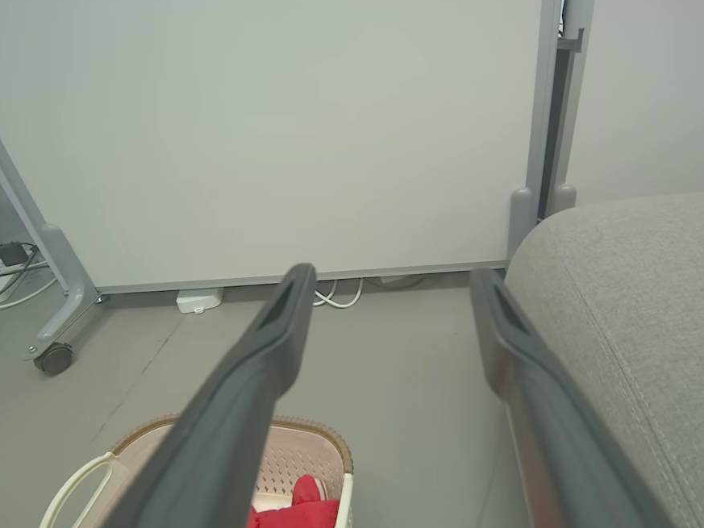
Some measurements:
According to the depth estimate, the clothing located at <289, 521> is 420 millimetres from the camera.
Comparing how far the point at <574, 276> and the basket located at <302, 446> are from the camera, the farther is the basket located at <302, 446>.
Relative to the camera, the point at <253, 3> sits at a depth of 594 millimetres.
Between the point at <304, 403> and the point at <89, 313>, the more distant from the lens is the point at <89, 313>.
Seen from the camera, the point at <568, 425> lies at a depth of 59 millimetres.
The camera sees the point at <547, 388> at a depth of 65 millimetres.
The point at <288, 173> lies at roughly 742 millimetres from the camera.
